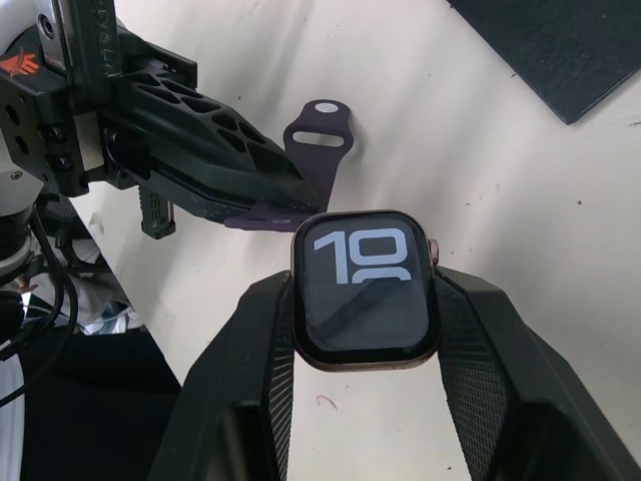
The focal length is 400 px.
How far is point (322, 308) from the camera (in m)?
0.089
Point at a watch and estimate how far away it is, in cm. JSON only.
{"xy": [366, 292], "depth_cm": 9.0}
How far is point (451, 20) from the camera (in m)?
0.151
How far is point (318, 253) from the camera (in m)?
0.096
